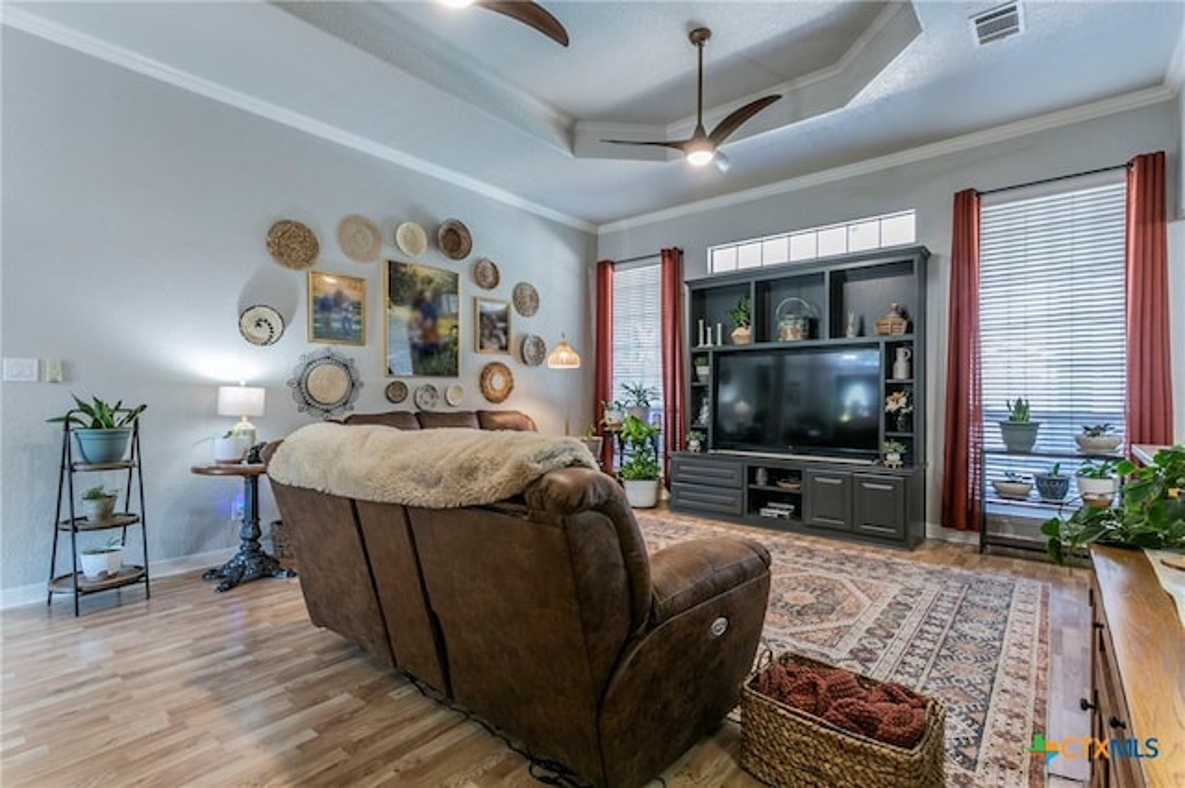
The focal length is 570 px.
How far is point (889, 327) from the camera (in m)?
4.688
